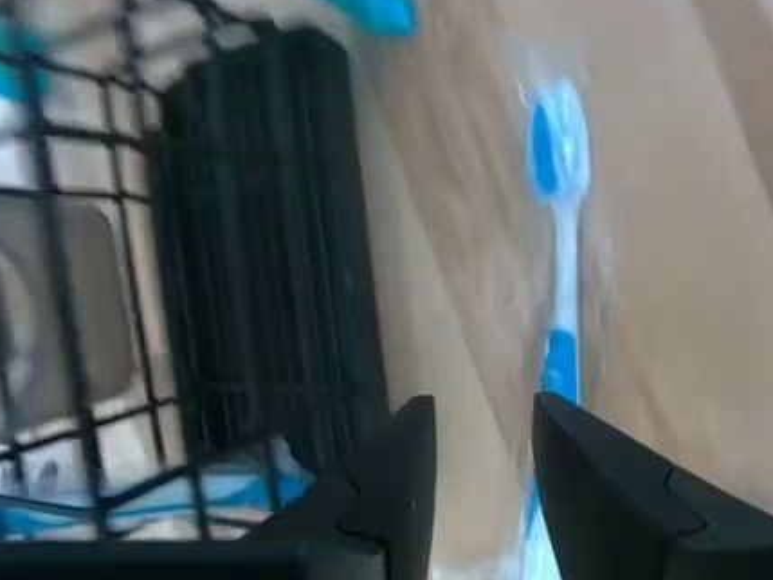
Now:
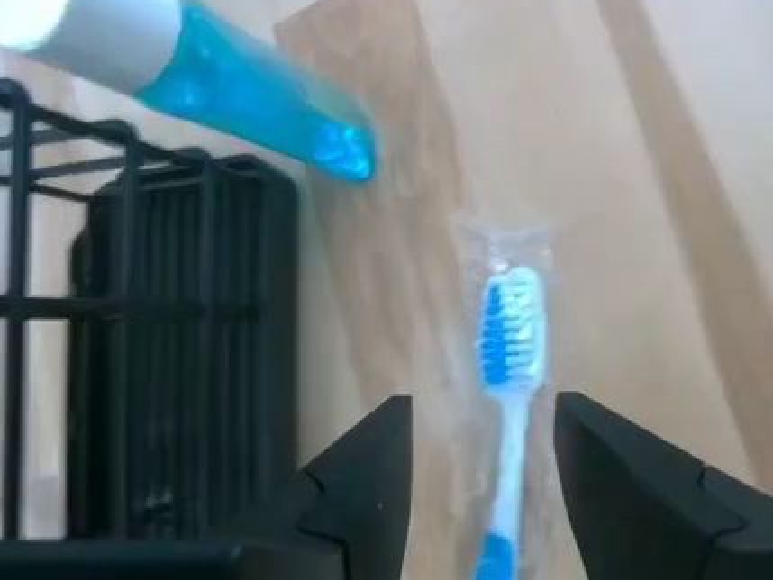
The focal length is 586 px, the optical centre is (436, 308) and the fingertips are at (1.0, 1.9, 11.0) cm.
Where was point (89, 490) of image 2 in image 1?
[199, 352]
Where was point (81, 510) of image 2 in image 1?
[194, 368]
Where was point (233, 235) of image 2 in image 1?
[295, 99]
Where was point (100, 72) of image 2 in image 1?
out of view
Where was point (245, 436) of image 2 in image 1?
[328, 276]
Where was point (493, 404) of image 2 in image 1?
[547, 210]
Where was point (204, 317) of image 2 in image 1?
[282, 172]
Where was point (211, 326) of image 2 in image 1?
[288, 180]
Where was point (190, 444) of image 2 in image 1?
[281, 290]
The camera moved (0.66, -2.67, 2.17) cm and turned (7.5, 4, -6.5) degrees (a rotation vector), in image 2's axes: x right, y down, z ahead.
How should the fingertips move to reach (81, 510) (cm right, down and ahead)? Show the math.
In image 1: (194, 368)
Lens distortion: small
Corrected for the turn = (194, 368) rotated by (-7.5, -4, 6.5) degrees = (129, 418)
Shift in y = 418 − 510 = -92 px
Pixels from centre = 418 − 308 = 110 px
Depth = (focal length × move down − pixels from centre × move ahead) / shift = (586 × (-2.67) − 110 × 2.17) / (-92) = (-1564.62 − 238.7) / (-92) = -1803.32 / (-92) = 19.6 cm
Right of the camera ≈ -12.0 cm
Down from the camera ≈ 6.9 cm
From the fingertips = (right, down, depth) − fingertips = (-12.0, 6.9, 19.6) − (1.0, 1.9, 11.0) = (-13.0, 5.0, 8.6) cm
Between the fingers? no
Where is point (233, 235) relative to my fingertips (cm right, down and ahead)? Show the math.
In image 1: (295, 99)
Lens distortion: small
Corrected for the turn = (295, 99) rotated by (-7.5, -4, 6.5) degrees = (277, 163)
Shift in y = 163 − 235 = -72 px
Pixels from centre = 163 − 308 = -145 px
Depth = (focal length × move down − pixels from centre × move ahead) / shift = (586 × (-2.67) − (-145) × 2.17) / (-72) = (-1564.62 − (-314.65)) / (-72) = -1249.97 / (-72) = 17.4 cm
Right of the camera = (x − centre x) × depth / focal length = (233 − 436) × 17.4 / 586 = -6.0 cm
Down from the camera = (y − centre y) × depth / focal length = (235 − 308) × 17.4 / 586 = -2.2 cm
From the fingertips = (right, down, depth) − fingertips = (-6.0, -2.2, 17.4) − (1.0, 1.9, 11.0) = (-7.0, -4.1, 6.4) cm
Between the fingers? no
